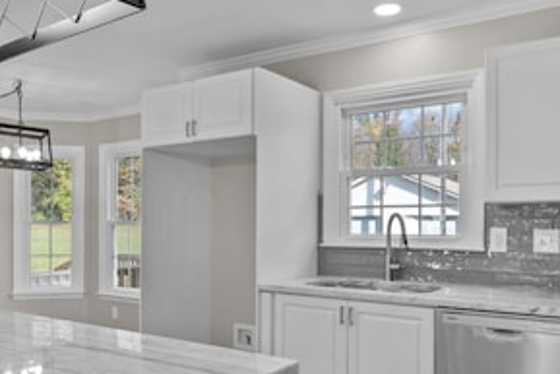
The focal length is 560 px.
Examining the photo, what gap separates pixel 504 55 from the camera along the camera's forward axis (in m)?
2.88

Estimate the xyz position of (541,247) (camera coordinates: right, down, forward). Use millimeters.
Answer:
(1418, 330, 2970)

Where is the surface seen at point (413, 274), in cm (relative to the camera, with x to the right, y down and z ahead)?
(84, 55, 343)

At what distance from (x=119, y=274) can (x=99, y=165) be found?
123 centimetres

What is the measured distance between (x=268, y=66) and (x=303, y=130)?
28.5 inches

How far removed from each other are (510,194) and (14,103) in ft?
16.7

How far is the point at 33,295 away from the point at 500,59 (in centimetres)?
536

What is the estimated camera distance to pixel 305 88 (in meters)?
3.76

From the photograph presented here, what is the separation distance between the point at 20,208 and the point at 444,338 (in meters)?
5.15

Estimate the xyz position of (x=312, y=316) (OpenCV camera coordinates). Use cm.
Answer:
(19, 74, 313)

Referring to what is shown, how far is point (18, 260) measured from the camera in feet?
20.2

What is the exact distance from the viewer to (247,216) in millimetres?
4262

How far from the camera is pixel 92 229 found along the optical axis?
626cm

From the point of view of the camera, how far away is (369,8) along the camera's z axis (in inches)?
130

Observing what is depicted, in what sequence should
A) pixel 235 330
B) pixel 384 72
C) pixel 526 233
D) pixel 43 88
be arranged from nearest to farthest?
pixel 526 233
pixel 384 72
pixel 235 330
pixel 43 88

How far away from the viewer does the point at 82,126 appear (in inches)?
253

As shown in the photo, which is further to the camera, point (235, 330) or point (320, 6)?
point (235, 330)

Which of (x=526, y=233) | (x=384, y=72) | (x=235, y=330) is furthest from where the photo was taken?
(x=235, y=330)

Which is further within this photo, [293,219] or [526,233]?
[293,219]

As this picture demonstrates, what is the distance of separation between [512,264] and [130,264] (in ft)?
13.7

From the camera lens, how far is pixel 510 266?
121 inches

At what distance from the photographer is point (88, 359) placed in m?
1.45
